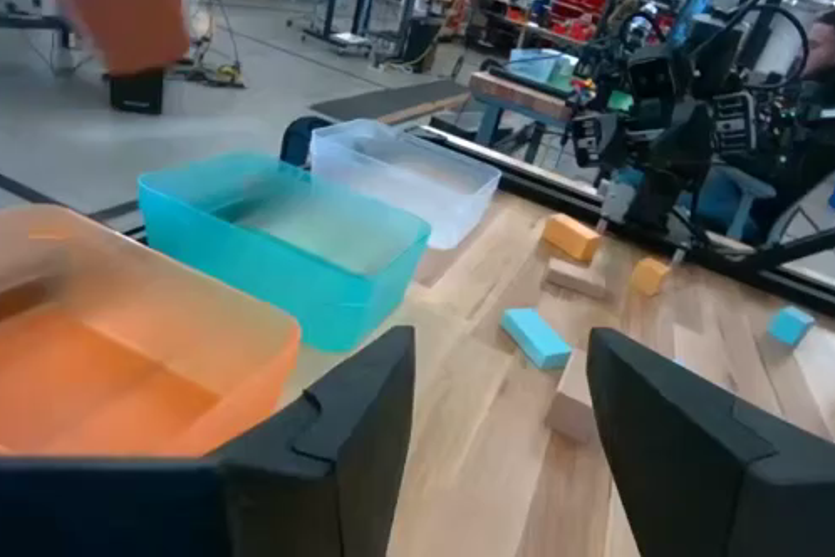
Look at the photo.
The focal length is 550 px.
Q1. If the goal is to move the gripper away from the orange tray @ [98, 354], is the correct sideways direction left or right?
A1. right

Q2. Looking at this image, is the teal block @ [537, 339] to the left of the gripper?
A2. nope

